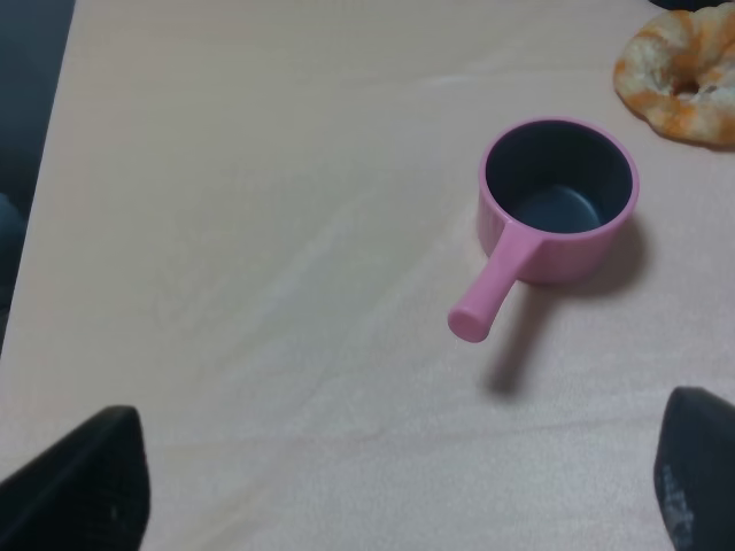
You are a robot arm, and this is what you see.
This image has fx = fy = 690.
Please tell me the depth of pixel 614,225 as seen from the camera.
36.7 cm.

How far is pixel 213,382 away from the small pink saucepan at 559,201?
23.9 cm.

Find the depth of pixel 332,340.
39.9 cm.

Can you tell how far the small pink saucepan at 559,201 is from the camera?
44.1 cm.

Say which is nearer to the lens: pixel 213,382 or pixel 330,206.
Pixel 213,382.

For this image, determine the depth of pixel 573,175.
43.3 cm.

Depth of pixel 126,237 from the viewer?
44.0 cm.

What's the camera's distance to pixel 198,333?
40.4 cm.

